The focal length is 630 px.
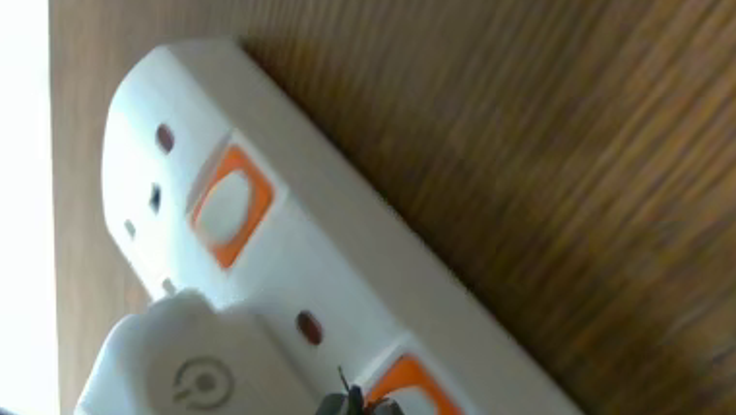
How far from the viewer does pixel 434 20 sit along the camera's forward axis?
0.107 m

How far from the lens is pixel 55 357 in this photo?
1.349ft

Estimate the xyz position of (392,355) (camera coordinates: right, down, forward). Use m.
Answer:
(0.004, 0.025, 0.105)

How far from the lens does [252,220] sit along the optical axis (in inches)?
4.83

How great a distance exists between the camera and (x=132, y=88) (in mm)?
144

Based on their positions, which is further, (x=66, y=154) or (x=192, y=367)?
(x=66, y=154)

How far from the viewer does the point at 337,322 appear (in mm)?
111

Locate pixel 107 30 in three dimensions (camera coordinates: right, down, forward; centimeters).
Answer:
(-8.7, -5.9, 20.7)

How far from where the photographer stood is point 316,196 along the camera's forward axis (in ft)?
0.391

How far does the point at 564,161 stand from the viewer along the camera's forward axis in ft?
0.316

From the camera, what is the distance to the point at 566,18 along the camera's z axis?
8.9 cm

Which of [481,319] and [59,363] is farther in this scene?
[59,363]

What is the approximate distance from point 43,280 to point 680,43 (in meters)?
0.356

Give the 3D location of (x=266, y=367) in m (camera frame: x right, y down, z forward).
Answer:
(-0.018, 0.027, 0.109)

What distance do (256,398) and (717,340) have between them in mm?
70

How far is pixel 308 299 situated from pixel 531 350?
0.040m

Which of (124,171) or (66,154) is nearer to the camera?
(124,171)

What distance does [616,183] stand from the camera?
0.091m

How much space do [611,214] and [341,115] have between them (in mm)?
60

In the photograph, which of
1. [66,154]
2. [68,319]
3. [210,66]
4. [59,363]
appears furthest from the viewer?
[59,363]

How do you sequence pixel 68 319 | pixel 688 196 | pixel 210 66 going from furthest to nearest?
pixel 68 319
pixel 210 66
pixel 688 196

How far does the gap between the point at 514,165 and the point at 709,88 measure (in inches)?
1.27

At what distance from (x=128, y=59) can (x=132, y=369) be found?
0.428 ft
